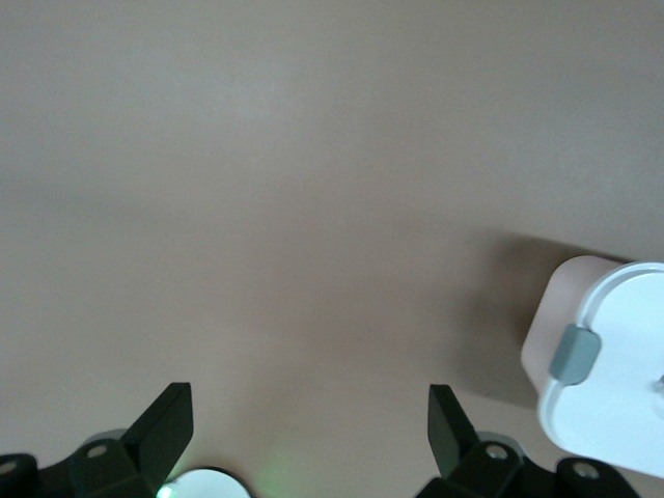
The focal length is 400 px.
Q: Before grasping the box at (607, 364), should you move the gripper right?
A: yes
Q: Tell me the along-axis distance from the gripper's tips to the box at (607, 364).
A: roughly 26 centimetres
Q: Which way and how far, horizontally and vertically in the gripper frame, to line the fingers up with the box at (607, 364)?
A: right by 30 centimetres / down by 8 centimetres
